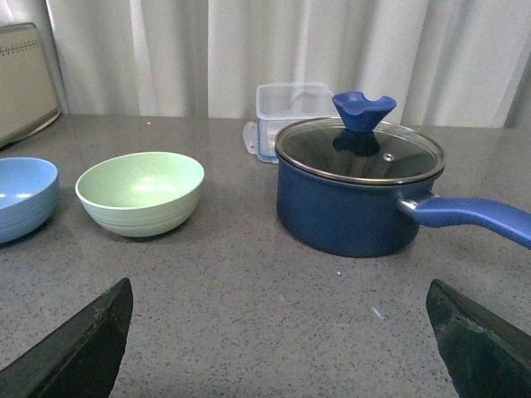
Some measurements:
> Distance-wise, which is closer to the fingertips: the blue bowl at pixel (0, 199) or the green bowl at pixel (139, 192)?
the green bowl
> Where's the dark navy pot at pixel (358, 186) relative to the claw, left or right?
right
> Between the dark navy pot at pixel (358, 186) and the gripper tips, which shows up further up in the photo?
the dark navy pot at pixel (358, 186)
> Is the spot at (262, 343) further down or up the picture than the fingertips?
down
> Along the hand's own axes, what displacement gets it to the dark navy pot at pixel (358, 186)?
8.7 cm right, 6.4 cm down, 19.1 cm forward
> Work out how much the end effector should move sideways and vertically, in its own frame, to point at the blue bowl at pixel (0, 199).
29.7 cm left, 13.3 cm down
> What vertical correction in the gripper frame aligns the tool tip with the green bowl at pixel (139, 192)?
12.8 cm down
